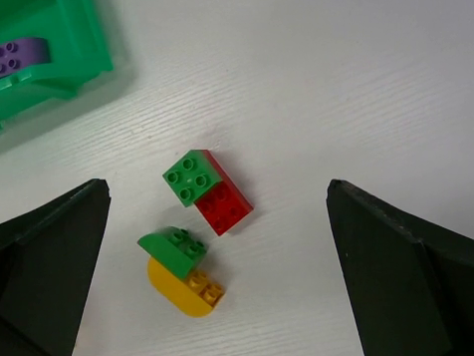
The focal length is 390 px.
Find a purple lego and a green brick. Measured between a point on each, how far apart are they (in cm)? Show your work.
Purple lego: pixel (10, 57), depth ≈ 36.3 cm
Green brick: pixel (171, 244), depth ≈ 30.4 cm
Offset in the image plane ≈ 22.2 cm
Depth offset = 36.3 - 30.4 = 5.9 cm
Total distance = sqrt(offset in the image plane^2 + depth offset^2) = sqrt(22.2^2 + 5.9^2) = 23.0 cm
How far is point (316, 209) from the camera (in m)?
0.304
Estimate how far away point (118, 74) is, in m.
0.358
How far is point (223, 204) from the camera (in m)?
0.304
